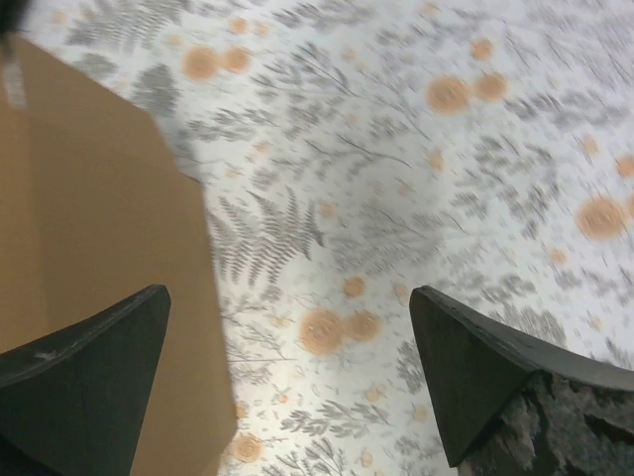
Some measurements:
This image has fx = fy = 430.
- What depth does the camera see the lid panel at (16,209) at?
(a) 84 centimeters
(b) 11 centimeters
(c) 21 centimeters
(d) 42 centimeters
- c
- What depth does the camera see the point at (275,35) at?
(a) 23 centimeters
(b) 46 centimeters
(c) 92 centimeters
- b
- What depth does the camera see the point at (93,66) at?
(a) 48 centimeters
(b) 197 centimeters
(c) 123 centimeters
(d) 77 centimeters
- a
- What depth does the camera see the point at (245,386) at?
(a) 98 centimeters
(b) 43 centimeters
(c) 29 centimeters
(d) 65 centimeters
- b
